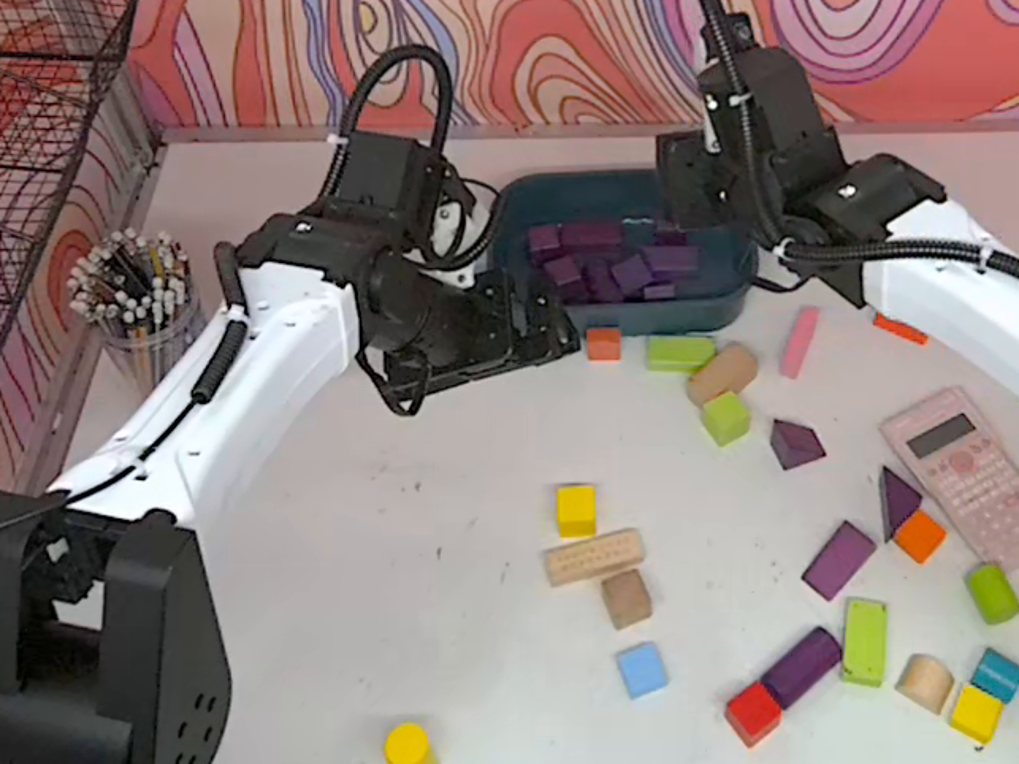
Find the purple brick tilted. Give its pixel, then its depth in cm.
(606, 282), 107.3 cm
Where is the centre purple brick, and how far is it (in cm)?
(847, 552), 92.6 cm
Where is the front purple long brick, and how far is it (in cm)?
(816, 652), 86.1 cm
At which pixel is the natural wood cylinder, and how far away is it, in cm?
(926, 679), 86.0 cm
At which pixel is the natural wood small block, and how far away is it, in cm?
(628, 599), 88.4 cm
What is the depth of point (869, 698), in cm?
86.2
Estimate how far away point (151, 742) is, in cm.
45.3
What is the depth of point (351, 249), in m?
0.63
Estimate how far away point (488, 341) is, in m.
0.78
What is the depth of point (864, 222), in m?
0.65
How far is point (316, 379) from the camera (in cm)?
59.4
